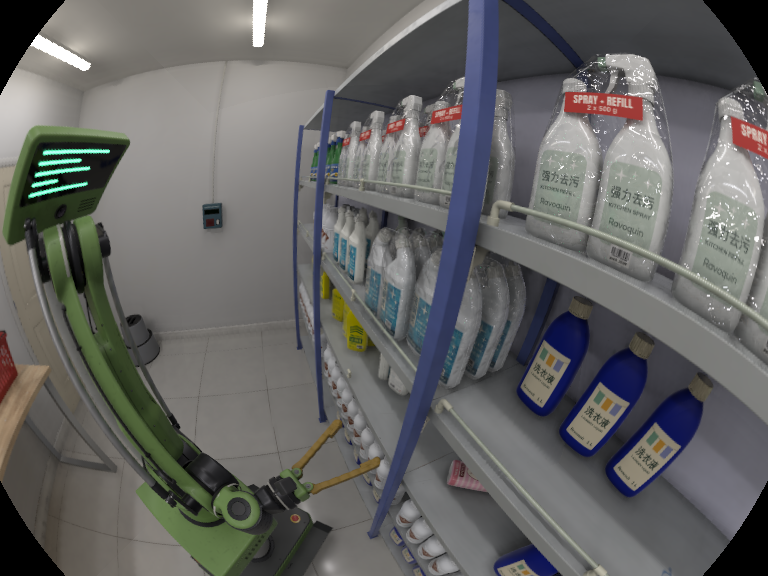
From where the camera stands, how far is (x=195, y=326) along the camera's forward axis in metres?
2.187

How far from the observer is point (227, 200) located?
190.9 cm

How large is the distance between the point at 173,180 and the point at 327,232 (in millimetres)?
1737

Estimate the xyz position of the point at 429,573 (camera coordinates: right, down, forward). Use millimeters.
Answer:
(154, 968, 479)

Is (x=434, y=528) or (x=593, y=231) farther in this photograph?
(x=434, y=528)

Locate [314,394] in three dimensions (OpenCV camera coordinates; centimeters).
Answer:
(-55.1, 84.4, 188.4)

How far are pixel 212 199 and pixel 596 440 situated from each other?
264.5 cm

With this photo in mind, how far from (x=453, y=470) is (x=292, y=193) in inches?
91.60

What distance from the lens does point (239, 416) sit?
152.8cm

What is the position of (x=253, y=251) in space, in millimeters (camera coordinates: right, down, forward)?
(-1226, -343, 2206)

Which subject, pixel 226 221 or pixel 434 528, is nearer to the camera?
pixel 434 528

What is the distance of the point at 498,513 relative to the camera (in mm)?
472

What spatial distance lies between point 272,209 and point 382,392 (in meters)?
1.929

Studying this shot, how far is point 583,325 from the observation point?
35.8 cm

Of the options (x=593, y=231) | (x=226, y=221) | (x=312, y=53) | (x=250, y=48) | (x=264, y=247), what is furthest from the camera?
(x=264, y=247)

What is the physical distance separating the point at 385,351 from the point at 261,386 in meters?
1.718

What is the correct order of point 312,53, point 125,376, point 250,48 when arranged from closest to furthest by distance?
point 125,376, point 250,48, point 312,53

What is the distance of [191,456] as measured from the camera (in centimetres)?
37.0

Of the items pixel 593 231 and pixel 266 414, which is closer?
pixel 593 231

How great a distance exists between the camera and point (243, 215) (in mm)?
2032

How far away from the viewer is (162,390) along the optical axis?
149.1 centimetres

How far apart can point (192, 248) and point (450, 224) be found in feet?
8.057

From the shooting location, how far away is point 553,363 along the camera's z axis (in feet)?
1.301
